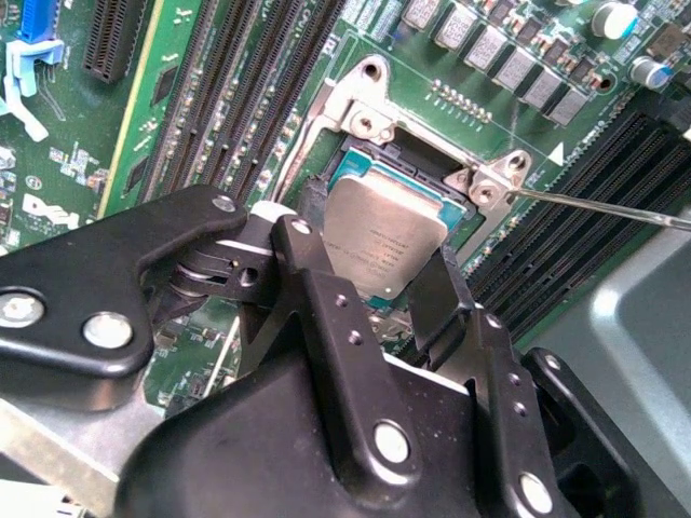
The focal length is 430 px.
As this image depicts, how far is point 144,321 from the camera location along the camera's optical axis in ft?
0.211

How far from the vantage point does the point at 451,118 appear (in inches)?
5.19

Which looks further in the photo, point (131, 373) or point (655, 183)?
point (655, 183)

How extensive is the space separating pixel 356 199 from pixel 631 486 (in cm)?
10.0

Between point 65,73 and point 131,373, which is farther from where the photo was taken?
point 65,73

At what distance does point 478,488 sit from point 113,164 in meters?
0.107

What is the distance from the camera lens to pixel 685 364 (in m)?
0.134

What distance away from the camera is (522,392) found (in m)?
0.090

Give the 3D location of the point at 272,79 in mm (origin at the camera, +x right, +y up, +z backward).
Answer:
(-21, 52, -124)

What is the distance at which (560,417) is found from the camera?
0.340 ft

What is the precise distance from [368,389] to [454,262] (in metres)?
0.083

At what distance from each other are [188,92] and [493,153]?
0.317ft

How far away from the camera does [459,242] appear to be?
157mm

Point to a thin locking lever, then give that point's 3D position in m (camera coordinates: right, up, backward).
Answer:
(605, 206), at (0.067, 0.013, -0.108)

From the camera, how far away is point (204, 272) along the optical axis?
10.1cm

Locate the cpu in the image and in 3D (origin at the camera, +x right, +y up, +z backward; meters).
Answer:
(381, 239), at (0.013, 0.006, -0.147)

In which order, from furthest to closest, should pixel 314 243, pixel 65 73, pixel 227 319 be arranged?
1. pixel 227 319
2. pixel 65 73
3. pixel 314 243

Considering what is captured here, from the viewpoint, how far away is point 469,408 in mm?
87

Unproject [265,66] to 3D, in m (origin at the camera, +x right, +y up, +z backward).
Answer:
(-0.023, 0.054, -0.121)
